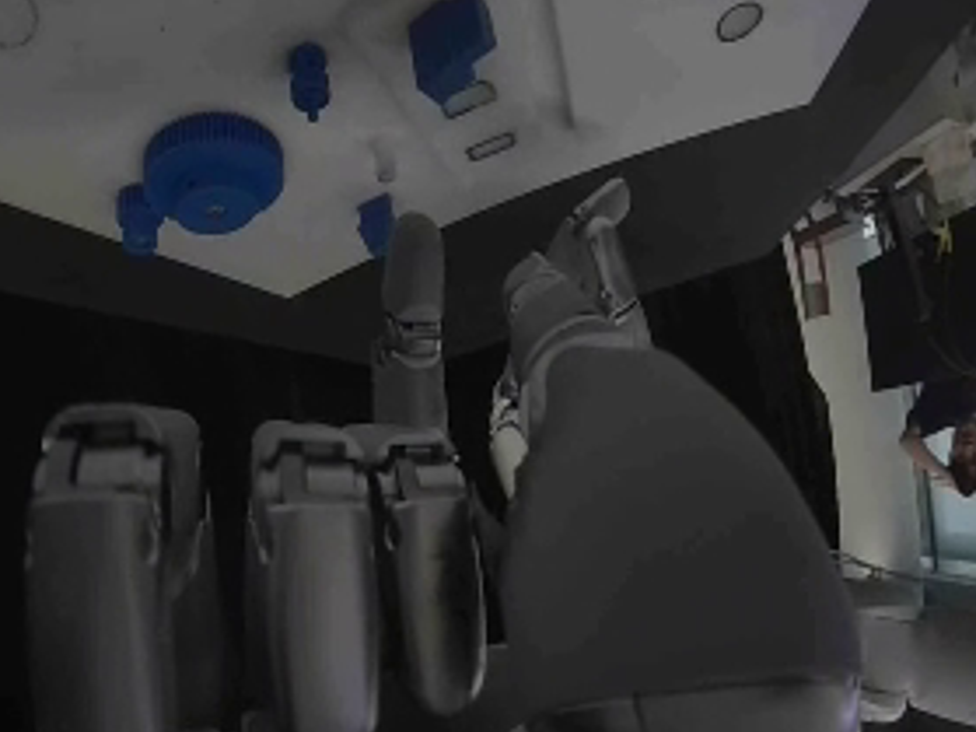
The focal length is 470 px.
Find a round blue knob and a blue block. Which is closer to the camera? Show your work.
Round blue knob: pixel (211, 173), depth ≈ 16.2 cm
Blue block: pixel (449, 33), depth ≈ 13.4 cm
Depths: 13.4 < 16.2
Answer: blue block
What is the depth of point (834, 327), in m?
2.978
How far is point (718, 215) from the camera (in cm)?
43.0
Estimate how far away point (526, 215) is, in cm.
33.2
